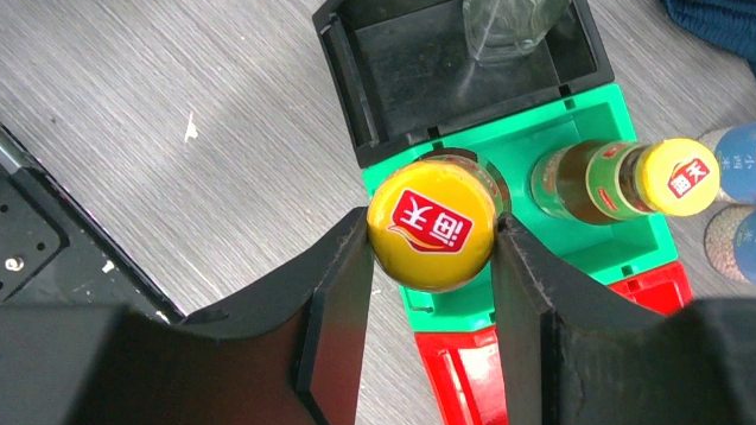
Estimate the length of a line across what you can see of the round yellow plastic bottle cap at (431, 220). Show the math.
Actual span ≈ 3.3 cm
Edges: (418, 289), (444, 161)
Span in pixels = √((444 − 418)² + (289 − 161)²) = 131 px
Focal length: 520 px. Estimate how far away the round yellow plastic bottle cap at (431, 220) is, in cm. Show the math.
Distance from the camera = focal length × actual span ÷ span in pixels = 520 × 3.3 ÷ 131 = 13.1 cm
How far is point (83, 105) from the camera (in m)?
0.397
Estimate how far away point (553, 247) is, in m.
0.399
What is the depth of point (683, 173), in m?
0.213
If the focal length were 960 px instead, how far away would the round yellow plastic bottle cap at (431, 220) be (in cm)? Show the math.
Distance from the camera = focal length × actual span ÷ span in pixels = 960 × 3.3 ÷ 131 = 24.2 cm
